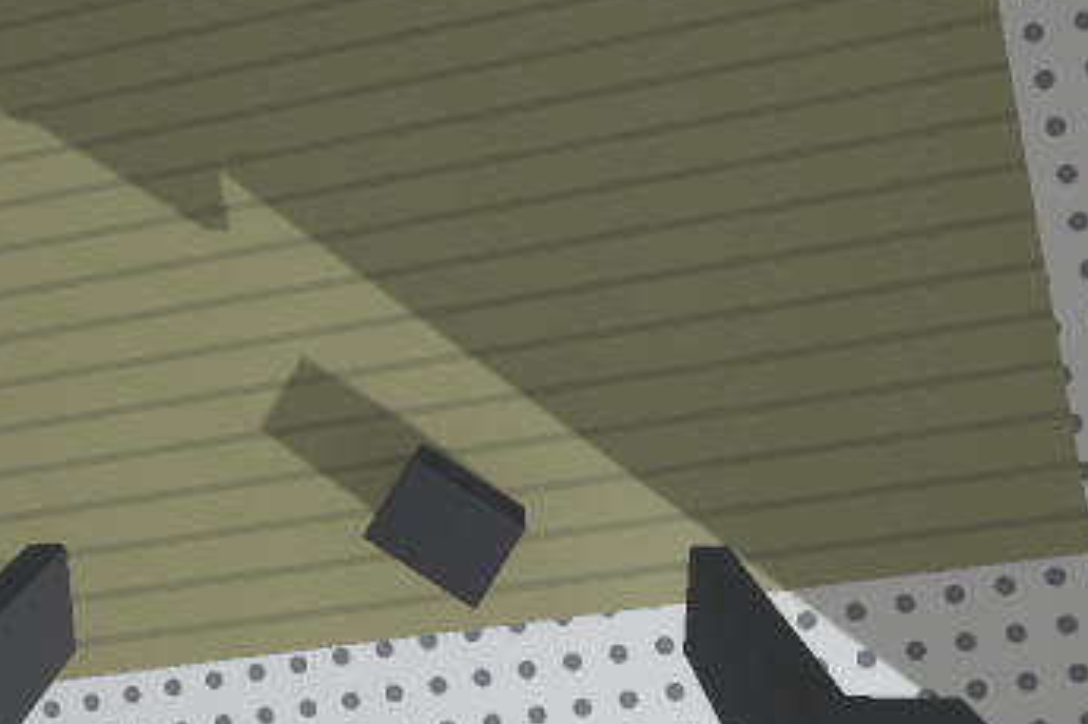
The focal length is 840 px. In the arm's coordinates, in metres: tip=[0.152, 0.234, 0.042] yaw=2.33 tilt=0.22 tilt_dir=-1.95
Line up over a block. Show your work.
Block: at (447, 526)
Going straight down, the gripper lands at: (421, 513)
Offset right in the picture ~ 0.006 m
Offset up in the picture ~ -0.003 m
Picture right, in the arm's axes = (cos(yaw), sin(yaw)) = (cos(2.33), sin(2.33)) = (-0.688, 0.725)
Picture up, in the arm's axes = (-sin(yaw), cos(yaw)) = (-0.725, -0.688)
Move = offset right * picture right + offset up * picture up = 0.006 * (-0.688, 0.725) + (-0.003) * (-0.725, -0.688) = (-0.002, 0.006) m
Goal = tip + move = (0.152, 0.234) + (-0.002, 0.006) = (0.150, 0.240) m
Length of the move = sqrt((-0.002)**2 + 0.006**2) = 0.006 m
Lined up before the move (within 0.02 m)? 0.006 < 0.02, so yes
